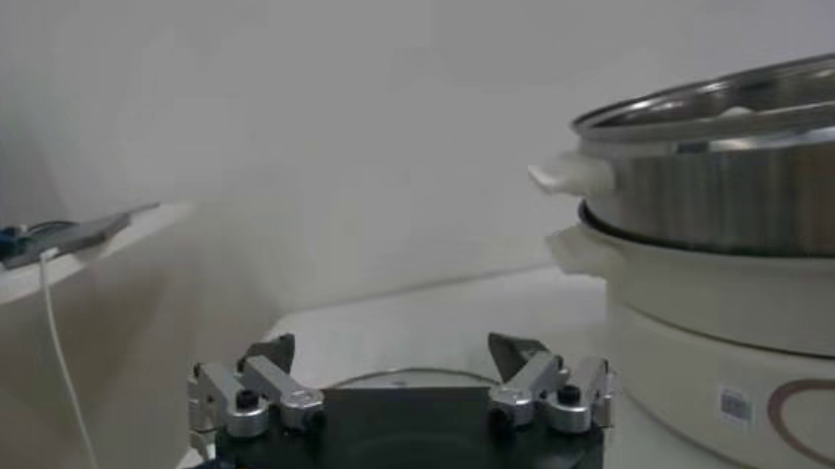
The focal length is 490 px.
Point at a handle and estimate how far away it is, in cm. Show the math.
Location: (574, 174)
Endpoints: (528, 174), (614, 174)
Apparent size = 614 − 528 = 86 px
Physical size ≈ 5.8 cm
Distance from the camera = focal length × physical size ÷ apparent size = 490 × 5.8 ÷ 86 = 33.0 cm
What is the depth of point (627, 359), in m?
0.36
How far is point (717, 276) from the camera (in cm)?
26.4
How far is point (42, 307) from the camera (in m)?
0.83
